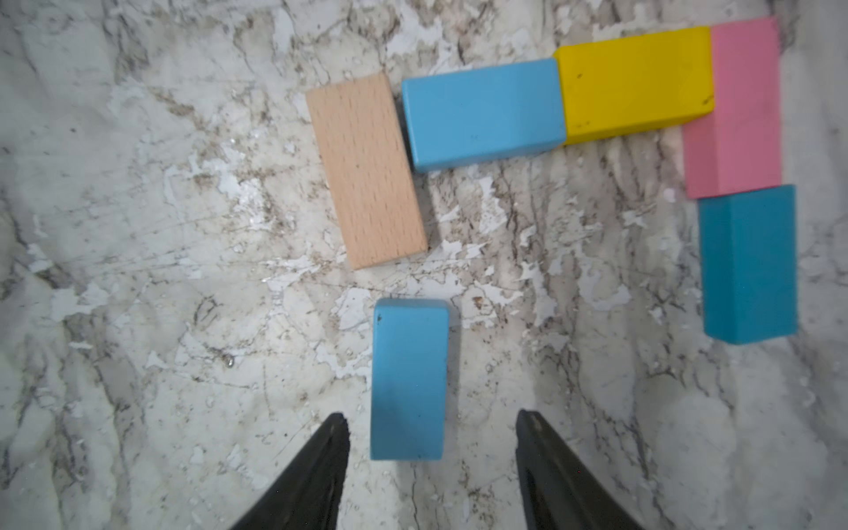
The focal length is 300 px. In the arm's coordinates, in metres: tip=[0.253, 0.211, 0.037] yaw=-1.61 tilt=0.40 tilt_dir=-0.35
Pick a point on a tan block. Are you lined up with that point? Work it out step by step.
Tan block: at (368, 169)
Spot straight below the gripper: (421, 401)
Gap right in the picture ≈ -0.019 m
Gap up in the picture ≈ 0.080 m
Picture right, in the arm's axes = (cos(yaw), sin(yaw)) = (cos(-1.61), sin(-1.61)) = (-0.039, -0.999)
Picture up, in the arm's axes = (-sin(yaw), cos(yaw)) = (0.999, -0.039)
Move = gap right · picture right + gap up · picture up = -0.019 · (-0.039, -0.999) + 0.080 · (0.999, -0.039) = (0.081, 0.016) m
New position = tip + move = (0.253, 0.211) + (0.081, 0.016) = (0.334, 0.227) m
Length of the move = √(0.081² + 0.016²) = 0.083 m
Lined up (within 0.02 m)? 0.083 ≥ 0.02, so no
